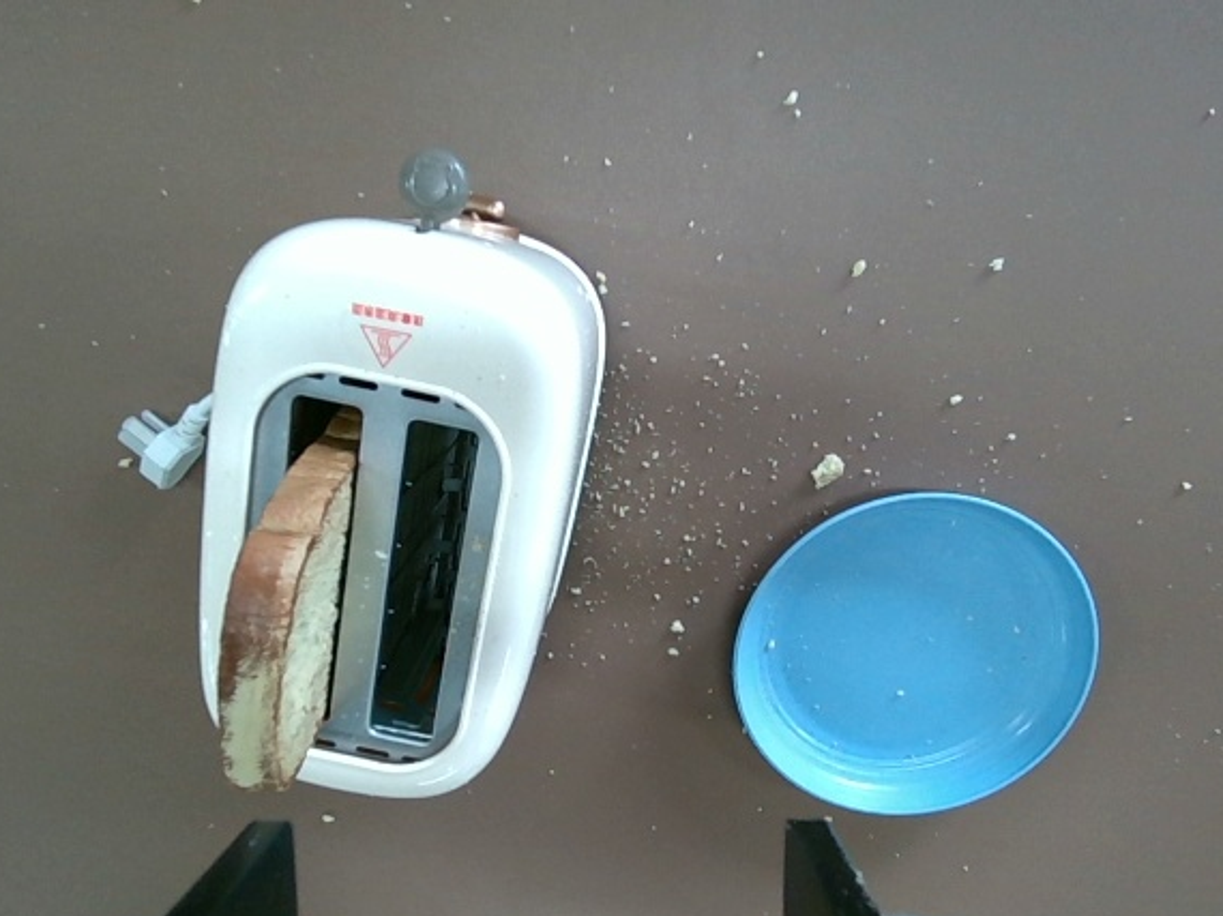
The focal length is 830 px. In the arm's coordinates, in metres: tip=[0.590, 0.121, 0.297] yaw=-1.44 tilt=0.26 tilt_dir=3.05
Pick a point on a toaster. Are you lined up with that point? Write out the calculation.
Toaster: pixel (528, 408)
Spot straight below the gripper: (606, 450)
Error right in the picture ≈ -0.019 m
Error up in the picture ≈ 0.057 m
Picture right, in the arm's axes = (cos(yaw), sin(yaw)) = (cos(-1.44), sin(-1.44)) = (0.130, -0.991)
Picture up, in the arm's axes = (-sin(yaw), cos(yaw)) = (0.991, 0.130)
Move = error right × picture right + error up × picture up = -0.019 × (0.130, -0.991) + 0.057 × (0.991, 0.130) = (0.054, 0.026) m
Goal = tip + move = (0.590, 0.121) + (0.054, 0.026) = (0.644, 0.147) m
Length of the move = √(0.054² + 0.026²) = 0.060 m
Lined up (within 0.02 m)? 0.060 ≥ 0.02, so no
